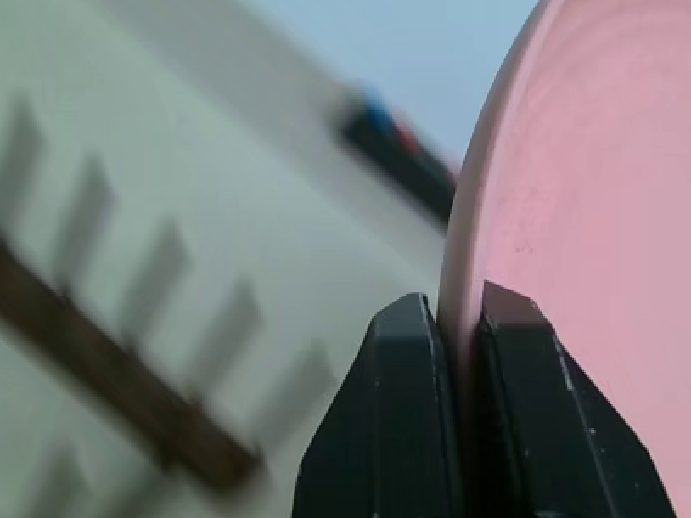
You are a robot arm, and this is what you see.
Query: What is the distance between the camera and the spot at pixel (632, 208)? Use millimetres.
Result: 137
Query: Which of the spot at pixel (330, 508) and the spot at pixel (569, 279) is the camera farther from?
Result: spot at pixel (569, 279)
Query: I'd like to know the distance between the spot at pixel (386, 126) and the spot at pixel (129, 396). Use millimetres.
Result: 374
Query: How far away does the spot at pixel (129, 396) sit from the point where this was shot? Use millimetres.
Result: 313
